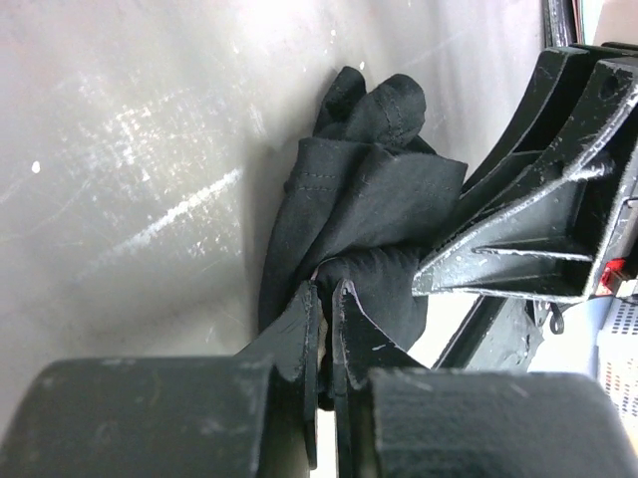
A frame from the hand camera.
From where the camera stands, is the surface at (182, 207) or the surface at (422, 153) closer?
The surface at (182, 207)

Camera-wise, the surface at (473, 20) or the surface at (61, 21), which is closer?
The surface at (61, 21)

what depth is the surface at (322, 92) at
15.6 centimetres

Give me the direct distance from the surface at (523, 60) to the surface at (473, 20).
8.8 centimetres

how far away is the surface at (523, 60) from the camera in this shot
29.3 centimetres

